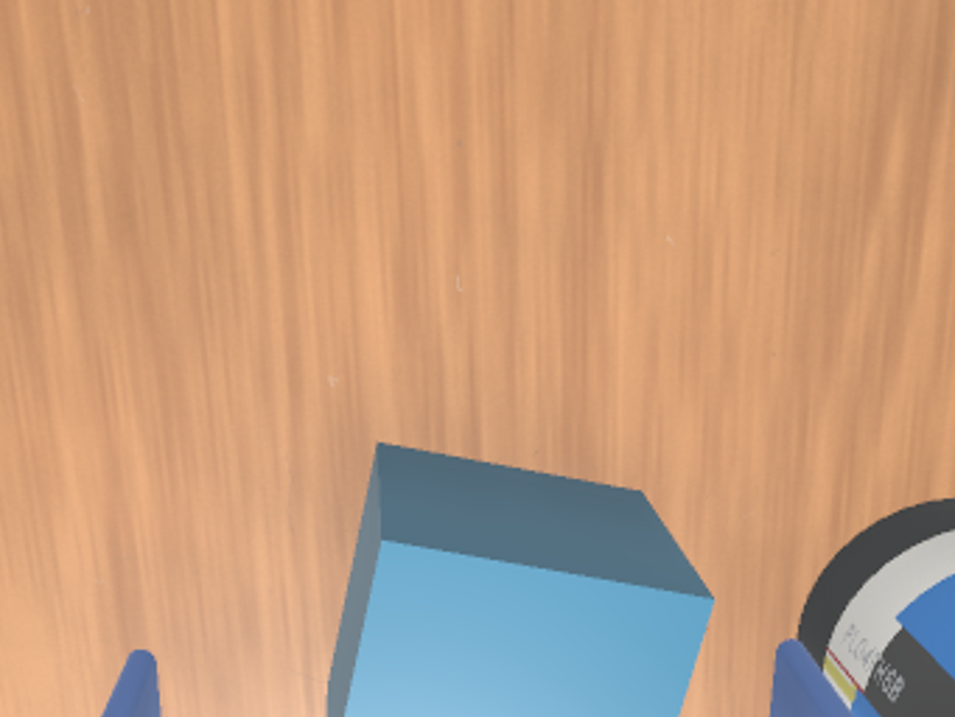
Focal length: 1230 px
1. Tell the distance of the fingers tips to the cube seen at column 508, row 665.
around 8 mm
